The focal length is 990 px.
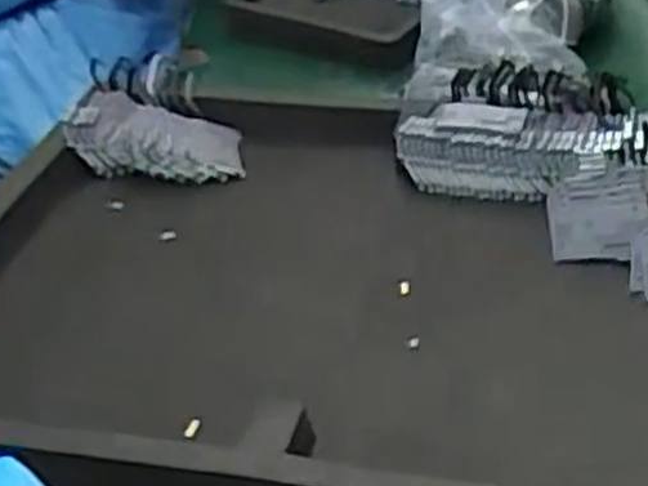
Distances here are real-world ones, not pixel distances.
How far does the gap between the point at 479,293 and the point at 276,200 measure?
14.8cm

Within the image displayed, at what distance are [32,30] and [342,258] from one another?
522mm

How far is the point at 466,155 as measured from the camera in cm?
55.0

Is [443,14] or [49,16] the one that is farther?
[49,16]

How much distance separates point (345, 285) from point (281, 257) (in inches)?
1.96

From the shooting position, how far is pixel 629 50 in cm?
72.6

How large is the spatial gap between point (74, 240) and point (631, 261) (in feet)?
1.00

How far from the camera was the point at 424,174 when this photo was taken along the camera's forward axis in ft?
1.84

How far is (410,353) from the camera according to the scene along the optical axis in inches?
18.54

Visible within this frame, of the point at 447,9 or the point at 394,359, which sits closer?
the point at 394,359

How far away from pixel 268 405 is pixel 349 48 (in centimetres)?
36.9

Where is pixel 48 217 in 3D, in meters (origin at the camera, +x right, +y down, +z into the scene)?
(-0.150, -0.013, 0.594)

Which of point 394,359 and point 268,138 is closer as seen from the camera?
point 394,359

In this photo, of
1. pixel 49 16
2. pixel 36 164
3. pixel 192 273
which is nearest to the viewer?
pixel 192 273

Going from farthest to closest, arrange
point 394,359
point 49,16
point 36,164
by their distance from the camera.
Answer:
point 49,16 → point 36,164 → point 394,359

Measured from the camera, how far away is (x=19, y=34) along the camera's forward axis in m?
0.95

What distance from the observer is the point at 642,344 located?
453 mm

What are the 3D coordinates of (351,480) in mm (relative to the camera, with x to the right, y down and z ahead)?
(11, 93, 386)

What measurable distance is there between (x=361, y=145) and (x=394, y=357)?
0.612 ft

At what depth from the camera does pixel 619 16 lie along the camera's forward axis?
74.0 centimetres

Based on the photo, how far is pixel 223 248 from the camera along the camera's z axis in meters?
0.56

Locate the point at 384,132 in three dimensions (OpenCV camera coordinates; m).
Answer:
(0.038, -0.067, 0.613)

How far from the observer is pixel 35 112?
3.103 ft
